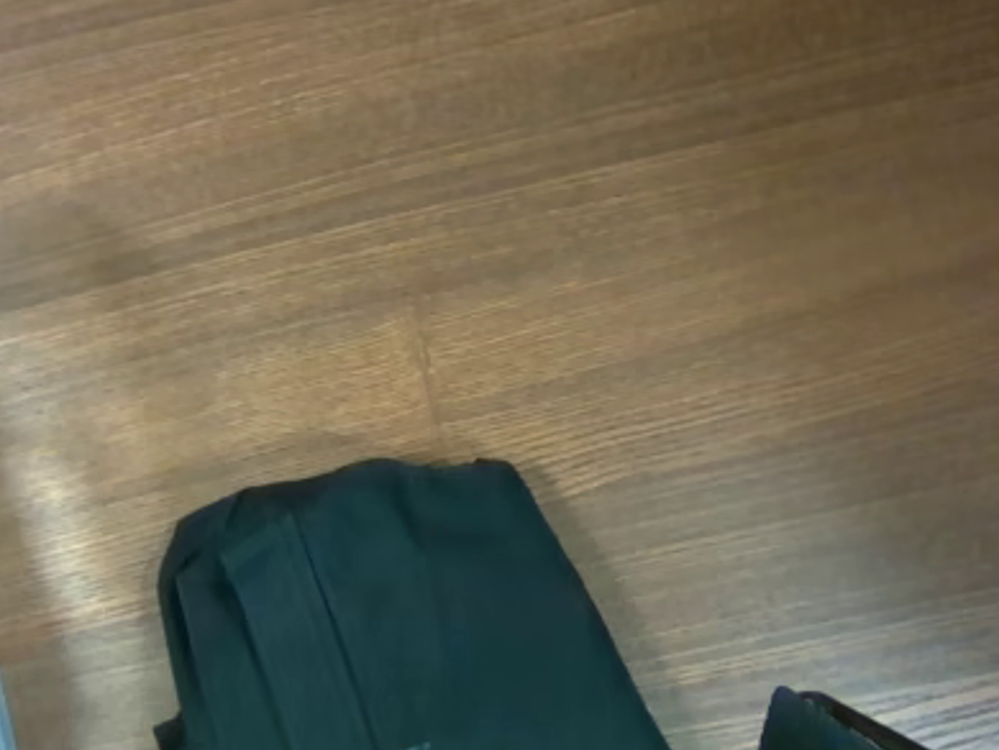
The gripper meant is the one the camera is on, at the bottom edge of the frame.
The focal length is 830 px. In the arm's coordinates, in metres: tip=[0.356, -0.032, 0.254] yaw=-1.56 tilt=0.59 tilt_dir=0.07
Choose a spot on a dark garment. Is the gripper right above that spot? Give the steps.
Dark garment: at (380, 615)
Going straight down, the gripper lands at: (405, 608)
Gap right in the image: about -0.009 m
Gap up in the image: about -0.003 m
Image right, in the arm's axes = (cos(yaw), sin(yaw)) = (cos(-1.56), sin(-1.56)) = (0.011, -1.000)
Image up, in the arm's axes = (-sin(yaw), cos(yaw)) = (1.000, 0.011)
Move = gap right * image right + gap up * image up = -0.009 * (0.011, -1.000) + (-0.003) * (1.000, 0.011) = (-0.003, 0.009) m
Goal = tip + move = (0.356, -0.032) + (-0.003, 0.009) = (0.353, -0.023) m
Length of the move = sqrt((-0.003)^2 + 0.009^2) = 0.009 m
Lined up (within 0.02 m)? 0.009 < 0.02, so yes
